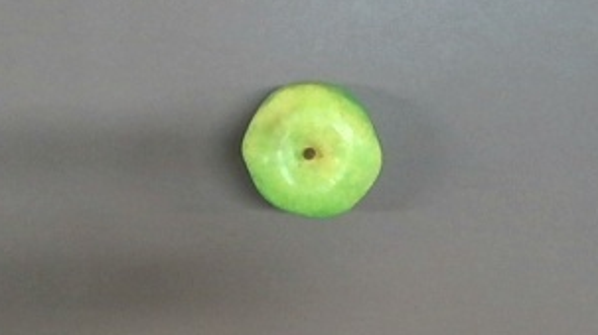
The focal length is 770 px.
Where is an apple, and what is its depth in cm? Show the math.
Pixel: (310, 142)
Opposite edges: (263, 101), (361, 199)
Apparent size = √((361 − 263)² + (199 − 101)²) = 139 px
Actual size ≈ 7.6 cm
Depth = focal length × actual size ÷ apparent size = 770 × 7.6 ÷ 139 = 42.1 cm
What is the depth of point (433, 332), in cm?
49.4
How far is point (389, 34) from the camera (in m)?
0.460
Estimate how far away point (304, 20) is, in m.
0.460
